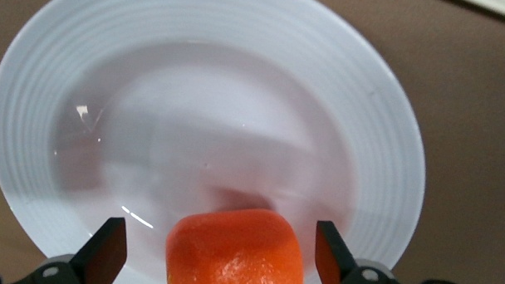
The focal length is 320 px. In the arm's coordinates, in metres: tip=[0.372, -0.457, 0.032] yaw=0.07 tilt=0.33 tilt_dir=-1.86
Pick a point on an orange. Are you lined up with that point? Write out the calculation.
Orange: at (234, 261)
Going straight down, the gripper lands at: (221, 238)
Gap right in the image ~ 0.009 m
Gap up in the image ~ 0.006 m (measured parallel to the ground, though from here the point appears below the landing spot)
Image right, in the arm's axes = (cos(yaw), sin(yaw)) = (cos(0.07), sin(0.07)) = (0.998, 0.070)
Image up, in the arm's axes = (-sin(yaw), cos(yaw)) = (-0.070, 0.998)
Move = gap right * image right + gap up * image up = 0.009 * (0.998, 0.070) + 0.006 * (-0.070, 0.998) = (0.009, 0.007) m
New position = tip + move = (0.372, -0.457) + (0.009, 0.007) = (0.381, -0.450) m
Distance to move = sqrt(0.009**2 + 0.007**2) = 0.011 m
Lined up (within 0.02 m)? 0.011 < 0.02, so yes
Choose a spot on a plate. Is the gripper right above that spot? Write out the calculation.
Plate: at (169, 91)
Going straight down, the gripper lands at: (221, 238)
Gap right in the image ~ -0.027 m
Gap up in the image ~ 0.070 m
Image right, in the arm's axes = (cos(yaw), sin(yaw)) = (cos(0.07), sin(0.07)) = (0.998, 0.070)
Image up, in the arm's axes = (-sin(yaw), cos(yaw)) = (-0.070, 0.998)
Move = gap right * image right + gap up * image up = -0.027 * (0.998, 0.070) + 0.070 * (-0.070, 0.998) = (-0.032, 0.068) m
New position = tip + move = (0.372, -0.457) + (-0.032, 0.068) = (0.340, -0.389) m
Distance to move = sqrt((-0.032)**2 + 0.068**2) = 0.075 m
Lined up (within 0.02 m)? 0.075 >= 0.02, so no
